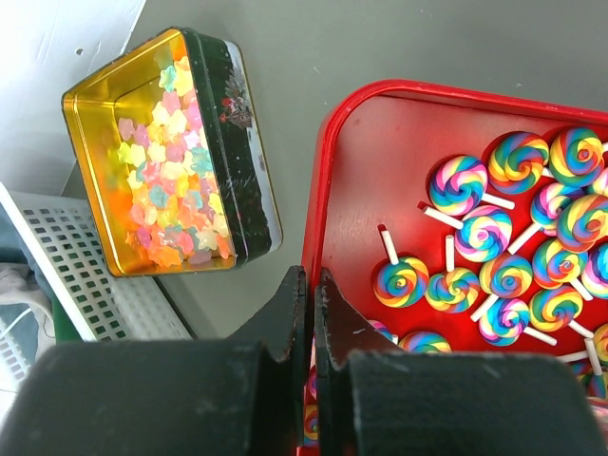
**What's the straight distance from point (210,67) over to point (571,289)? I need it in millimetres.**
251mm

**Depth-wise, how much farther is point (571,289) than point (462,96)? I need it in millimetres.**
26mm

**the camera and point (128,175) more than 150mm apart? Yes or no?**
yes

